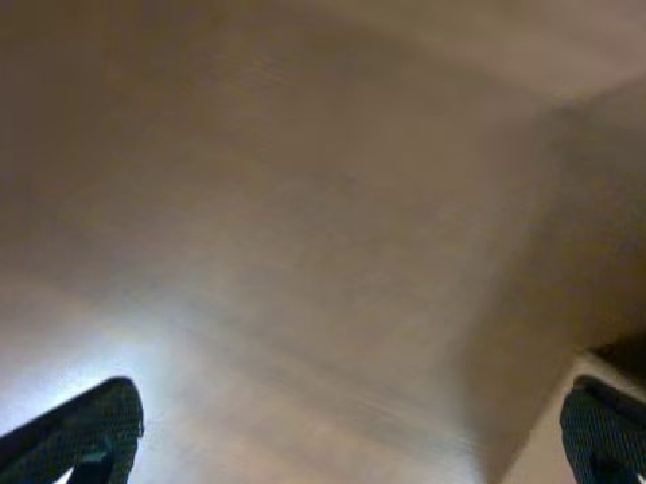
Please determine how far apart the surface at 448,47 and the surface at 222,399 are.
Somewhere around 31.2 centimeters.
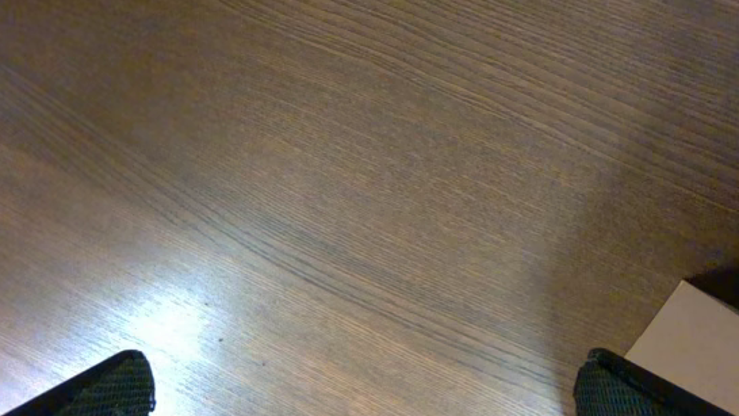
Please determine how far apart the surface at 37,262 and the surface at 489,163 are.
Somewhere around 40.6 centimeters.
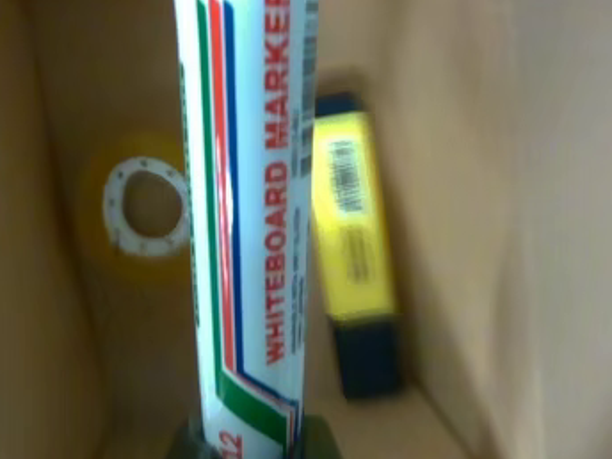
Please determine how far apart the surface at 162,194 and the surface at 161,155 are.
Somewhere around 1.6 centimeters.
